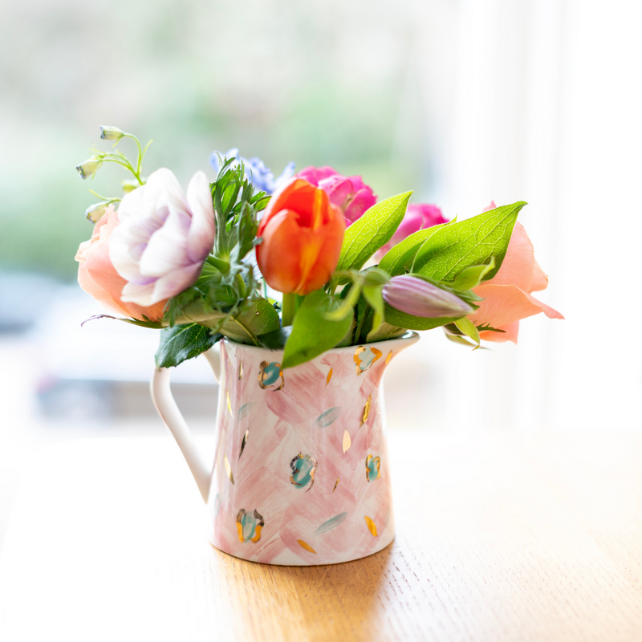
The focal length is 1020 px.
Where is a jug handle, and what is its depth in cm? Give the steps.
Pixel: (179, 420)
Opposite edges: (168, 367), (206, 502)
Size in pixels = √((206 − 168)² + (502 − 367)²) = 140 px
Physical size ≈ 8.3 cm
Depth = focal length × physical size / size in pixels = 1020 × 8.3 / 140 = 60.5 cm
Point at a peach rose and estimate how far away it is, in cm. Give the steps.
Pixel: (511, 291)
Opposite edges: (495, 339), (529, 238)
Size in pixels = √((529 − 495)² + (339 − 238)²) = 107 px
Physical size ≈ 5.6 cm
Depth = focal length × physical size / size in pixels = 1020 × 5.6 / 107 = 53.4 cm
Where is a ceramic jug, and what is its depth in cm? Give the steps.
Pixel: (295, 453)
Opposite edges: (266, 349), (319, 563)
Size in pixels = √((319 − 266)² + (563 − 349)²) = 220 px
Physical size ≈ 12.1 cm
Depth = focal length × physical size / size in pixels = 1020 × 12.1 / 220 = 56.1 cm
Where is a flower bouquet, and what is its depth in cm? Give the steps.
Pixel: (297, 327)
Opposite edges: (108, 127), (393, 532)
Size in pixels = √((393 − 108)² + (532 − 127)²) = 495 px
Physical size ≈ 26.0 cm
Depth = focal length × physical size / size in pixels = 1020 × 26.0 / 495 = 53.6 cm
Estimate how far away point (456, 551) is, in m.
0.60
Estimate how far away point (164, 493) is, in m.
0.69
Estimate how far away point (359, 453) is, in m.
0.56
